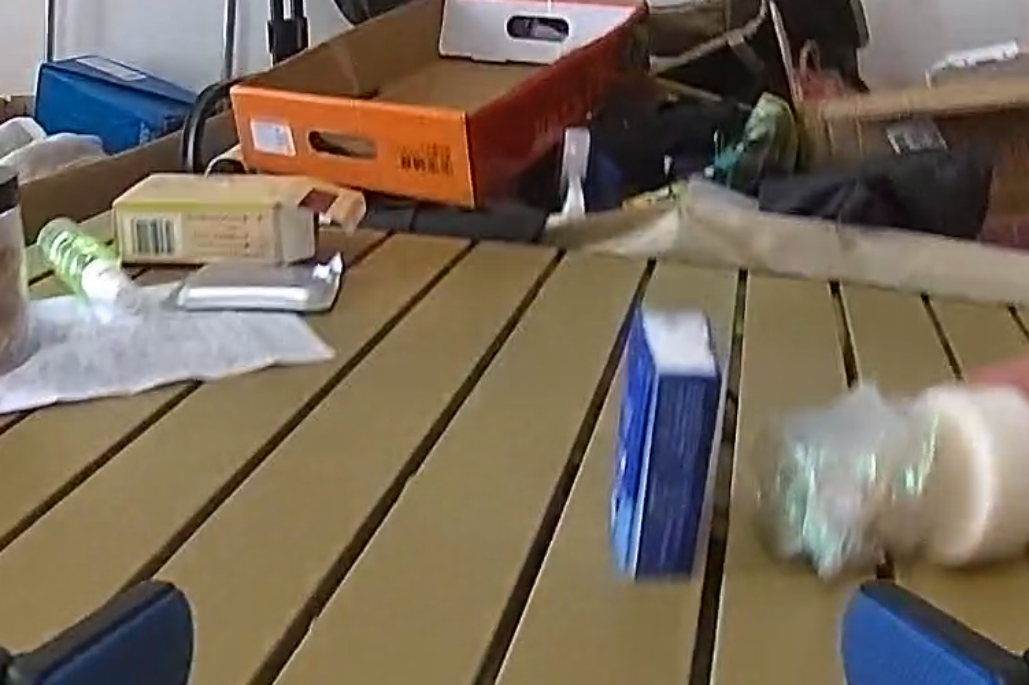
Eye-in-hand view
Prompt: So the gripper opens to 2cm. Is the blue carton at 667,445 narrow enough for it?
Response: no

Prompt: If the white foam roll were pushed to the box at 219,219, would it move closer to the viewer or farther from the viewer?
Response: farther

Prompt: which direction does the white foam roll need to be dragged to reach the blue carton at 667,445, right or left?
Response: left

